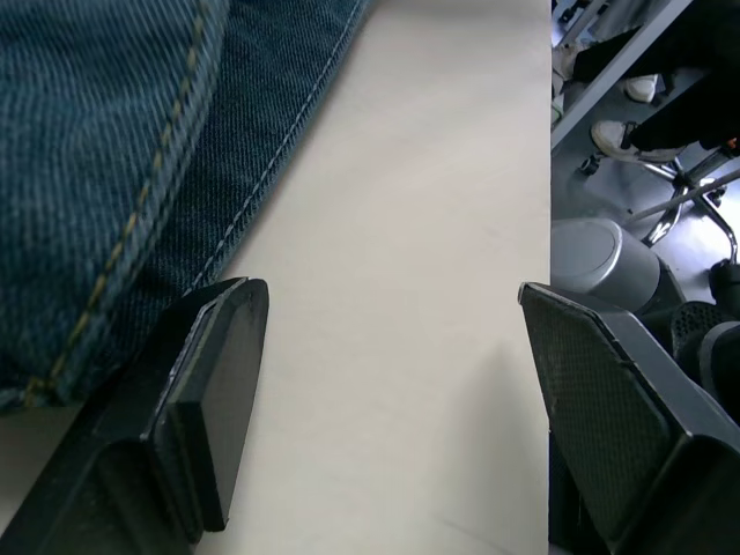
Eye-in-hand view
Input: How far back from the lens is the point at (379, 229)? Roughly is fine.
Output: approx. 120 mm
Input: How far back from the lens is the point at (75, 54)? Roughly is fine.
Output: approx. 79 mm
Input: Quick one: the point at (273, 246) or the point at (190, 517), which is farther out from the camera?
Output: the point at (273, 246)
Input: distance camera the point at (123, 252)
Roughly is fine.
Output: approx. 67 mm
Input: depth from camera for the point at (37, 408)
Roughly is fine.
Output: approx. 67 mm
